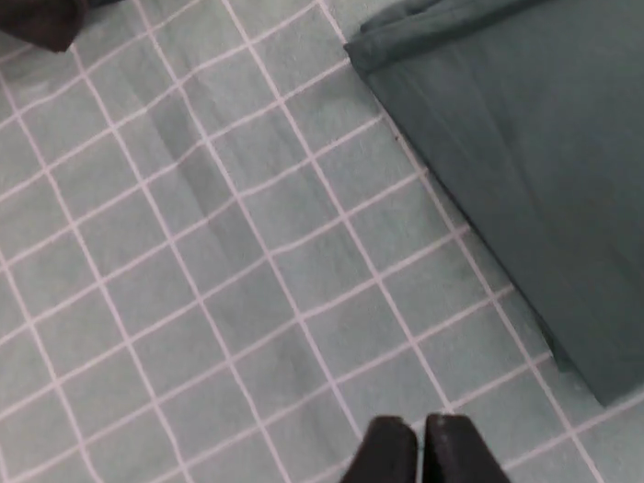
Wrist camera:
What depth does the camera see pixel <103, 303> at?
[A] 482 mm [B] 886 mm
A
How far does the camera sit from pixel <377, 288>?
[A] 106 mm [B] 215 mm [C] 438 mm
C
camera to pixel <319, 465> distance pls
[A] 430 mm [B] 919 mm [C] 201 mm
A
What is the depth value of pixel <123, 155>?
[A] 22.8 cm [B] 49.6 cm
B
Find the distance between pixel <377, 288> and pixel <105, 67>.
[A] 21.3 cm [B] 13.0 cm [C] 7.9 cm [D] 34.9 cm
A
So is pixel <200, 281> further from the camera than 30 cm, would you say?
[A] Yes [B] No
A
